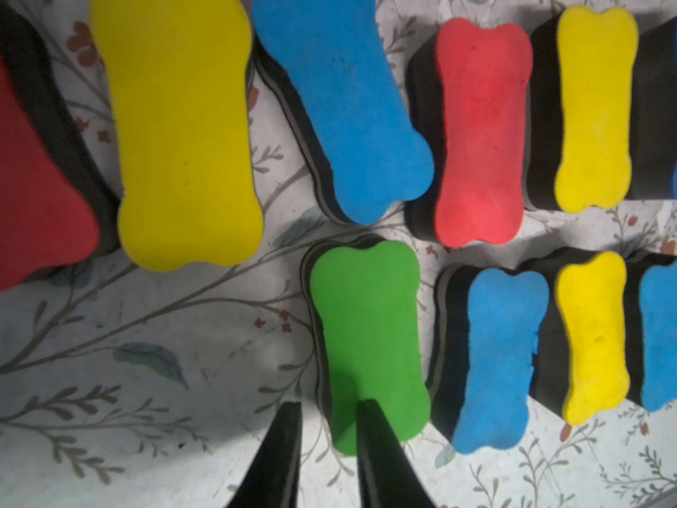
Is it the surface at column 631, row 318 or the surface at column 94, row 297 that's farther from the camera? Answer in a sentence.

The surface at column 631, row 318 is deeper.

Is it the surface at column 22, row 47 or the surface at column 476, row 369 that's farther from the camera? Answer in a sentence.

The surface at column 476, row 369 is deeper.

Is it the surface at column 337, row 95 or the surface at column 463, row 439 that's farther from the camera? Answer in a sentence.

The surface at column 463, row 439 is deeper.

Depth of the surface at column 46, row 115 from the viewer? Tell me briefly.

Depth: 2.7 in.

The surface at column 337, row 95 to the surface at column 631, row 318, how far? Answer in a sentence.

The distance is about 6.6 in.

how far apart the surface at column 46, row 115 and the surface at column 22, row 47
Tell me briefly.

0.6 in or so.

Distance, the surface at column 476, row 369 to the surface at column 463, row 439? Tell me briefly.

Somewhere around 1.1 in.

